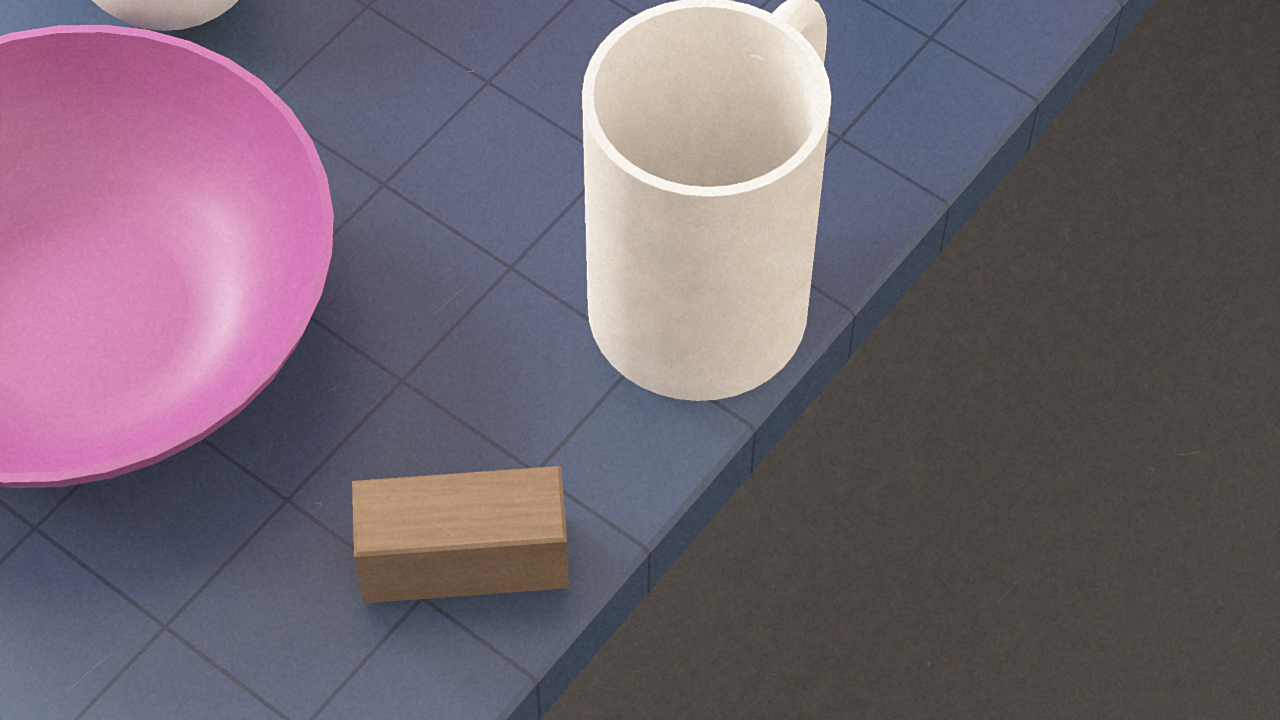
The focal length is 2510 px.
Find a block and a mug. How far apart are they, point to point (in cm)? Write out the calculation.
Block: pixel (460, 534), depth ~ 71.8 cm
Mug: pixel (696, 251), depth ~ 70.9 cm
Offset across the image ~ 10.5 cm
Depth offset = 71.8 - 70.9 = 0.9 cm
Total distance = sqrt(offset across the image**2 + depth offset**2) = sqrt(10.5**2 + 0.9**2) = 10.5 cm
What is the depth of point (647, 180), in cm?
68.8
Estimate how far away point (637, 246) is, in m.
0.717
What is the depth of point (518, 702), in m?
0.727
